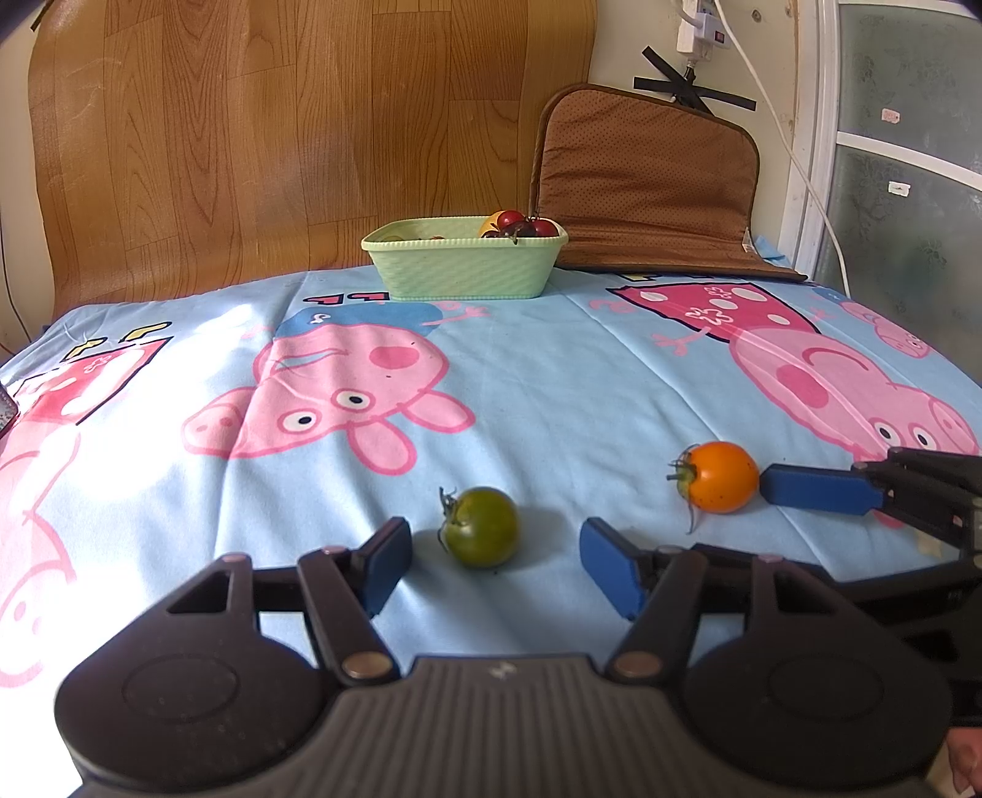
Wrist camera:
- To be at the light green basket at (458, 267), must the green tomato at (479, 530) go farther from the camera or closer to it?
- Farther
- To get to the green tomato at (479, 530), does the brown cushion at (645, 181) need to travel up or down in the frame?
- Down
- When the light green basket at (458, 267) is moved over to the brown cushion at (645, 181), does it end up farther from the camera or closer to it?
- Farther
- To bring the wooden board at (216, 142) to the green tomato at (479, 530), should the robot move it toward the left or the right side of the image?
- Right
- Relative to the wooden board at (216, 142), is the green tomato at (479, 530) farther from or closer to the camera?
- Closer
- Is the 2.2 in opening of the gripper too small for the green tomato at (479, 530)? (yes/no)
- No
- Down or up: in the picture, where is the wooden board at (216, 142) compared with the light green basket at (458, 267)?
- Up
